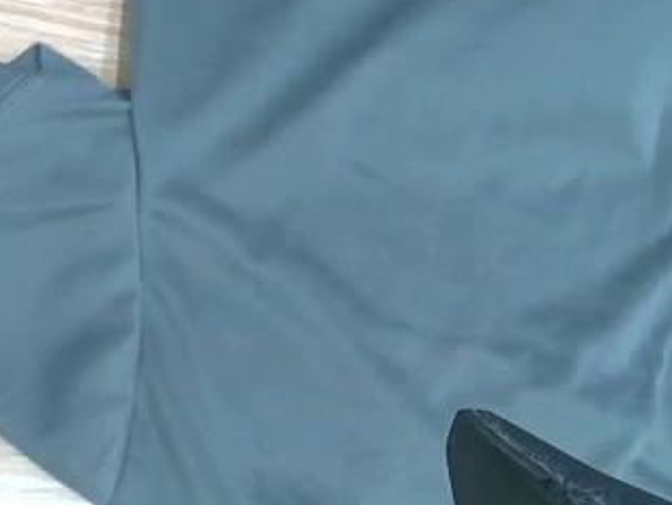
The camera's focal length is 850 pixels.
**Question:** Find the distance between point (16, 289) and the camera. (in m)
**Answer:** 0.334

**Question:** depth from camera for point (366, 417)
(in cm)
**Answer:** 40.1

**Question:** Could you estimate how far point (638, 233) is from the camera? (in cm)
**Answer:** 49.0

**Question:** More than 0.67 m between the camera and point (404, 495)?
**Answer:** Nope.

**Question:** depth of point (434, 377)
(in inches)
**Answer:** 16.6

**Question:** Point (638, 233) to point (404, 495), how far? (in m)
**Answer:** 0.202

